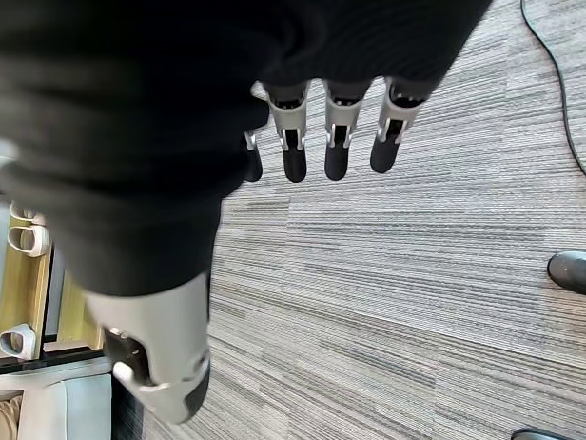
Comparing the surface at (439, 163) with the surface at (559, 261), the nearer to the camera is the surface at (559, 261).
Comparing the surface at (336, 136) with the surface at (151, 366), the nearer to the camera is the surface at (151, 366).
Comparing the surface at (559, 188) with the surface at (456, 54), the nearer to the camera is the surface at (456, 54).
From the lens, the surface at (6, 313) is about 0.94 m away.
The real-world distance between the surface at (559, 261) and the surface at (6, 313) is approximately 1.47 m.
